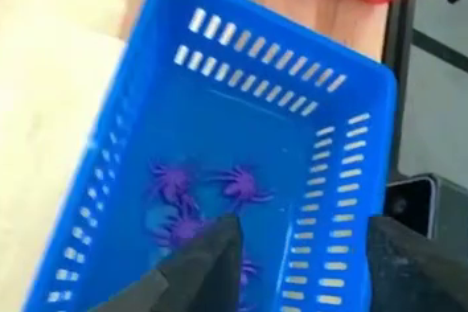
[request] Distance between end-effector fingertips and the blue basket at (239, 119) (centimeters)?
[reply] 12.4 cm
